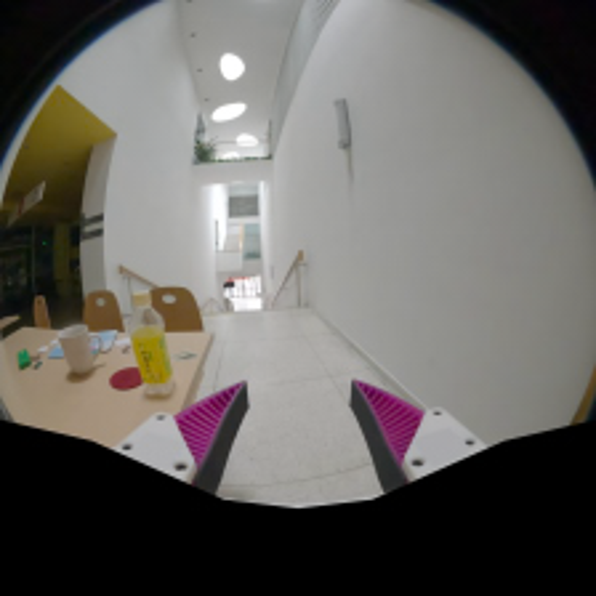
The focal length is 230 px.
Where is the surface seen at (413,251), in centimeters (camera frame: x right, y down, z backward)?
(72.9, -28.9, -132.8)

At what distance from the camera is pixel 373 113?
54.22 inches

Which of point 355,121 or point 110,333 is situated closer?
point 110,333

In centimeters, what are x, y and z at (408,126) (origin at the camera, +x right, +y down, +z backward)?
(71.2, -110.5, -106.1)

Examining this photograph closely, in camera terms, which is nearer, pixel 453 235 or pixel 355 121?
pixel 453 235

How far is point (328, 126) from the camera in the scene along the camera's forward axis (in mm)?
2304

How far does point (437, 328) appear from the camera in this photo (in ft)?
3.787

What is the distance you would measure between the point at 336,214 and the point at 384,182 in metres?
1.019

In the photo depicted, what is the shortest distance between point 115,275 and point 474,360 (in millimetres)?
4955

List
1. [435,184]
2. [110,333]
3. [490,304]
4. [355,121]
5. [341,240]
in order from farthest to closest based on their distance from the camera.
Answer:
1. [341,240]
2. [355,121]
3. [435,184]
4. [490,304]
5. [110,333]

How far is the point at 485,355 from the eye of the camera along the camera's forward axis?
2.608ft

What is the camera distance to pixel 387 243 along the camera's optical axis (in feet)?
5.324

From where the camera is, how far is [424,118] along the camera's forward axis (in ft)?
2.932

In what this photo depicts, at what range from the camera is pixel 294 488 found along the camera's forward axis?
0.797m

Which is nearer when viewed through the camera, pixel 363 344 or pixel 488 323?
pixel 488 323

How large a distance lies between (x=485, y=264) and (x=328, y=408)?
51.05 inches

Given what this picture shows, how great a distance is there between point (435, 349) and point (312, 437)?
880 mm

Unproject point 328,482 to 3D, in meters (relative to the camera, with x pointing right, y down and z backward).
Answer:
(0.143, 0.880, -0.828)

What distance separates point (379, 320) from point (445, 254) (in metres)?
0.910

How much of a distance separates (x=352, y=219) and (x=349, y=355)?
135.4 centimetres

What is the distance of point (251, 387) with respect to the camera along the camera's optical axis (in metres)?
1.771

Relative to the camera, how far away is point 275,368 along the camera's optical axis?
6.896ft

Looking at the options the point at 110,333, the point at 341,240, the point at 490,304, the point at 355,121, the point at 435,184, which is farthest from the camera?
the point at 341,240
